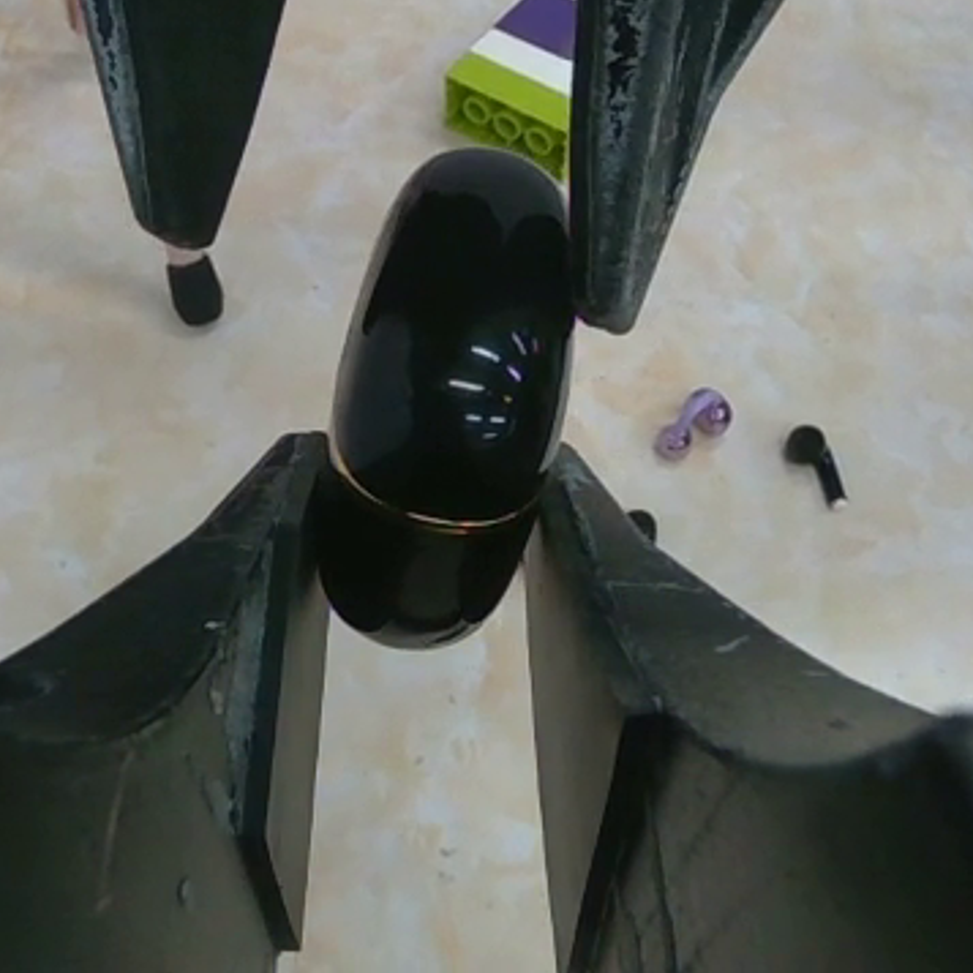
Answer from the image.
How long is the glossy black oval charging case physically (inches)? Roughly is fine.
Best guess, 2 inches.
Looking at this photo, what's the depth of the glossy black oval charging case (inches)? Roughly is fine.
Looks like 4 inches.
